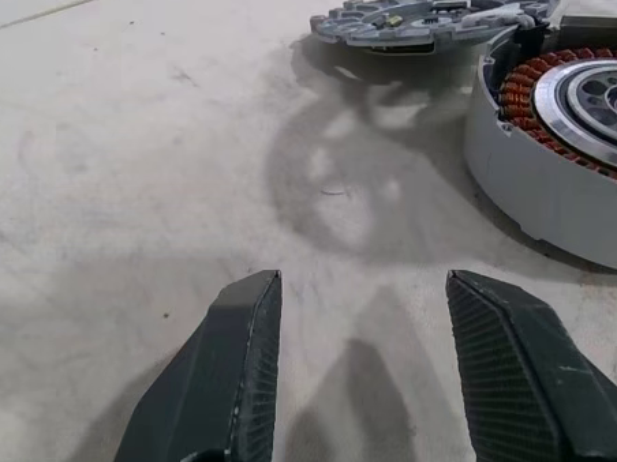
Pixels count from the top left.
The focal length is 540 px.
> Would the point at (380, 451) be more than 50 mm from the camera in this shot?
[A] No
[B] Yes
[B]
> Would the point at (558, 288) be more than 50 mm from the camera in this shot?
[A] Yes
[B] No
[A]
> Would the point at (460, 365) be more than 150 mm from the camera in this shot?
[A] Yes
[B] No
[B]
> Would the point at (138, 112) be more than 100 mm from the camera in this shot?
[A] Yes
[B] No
[A]
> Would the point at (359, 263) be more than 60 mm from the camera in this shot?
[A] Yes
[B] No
[A]
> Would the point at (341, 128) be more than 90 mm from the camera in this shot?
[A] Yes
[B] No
[A]
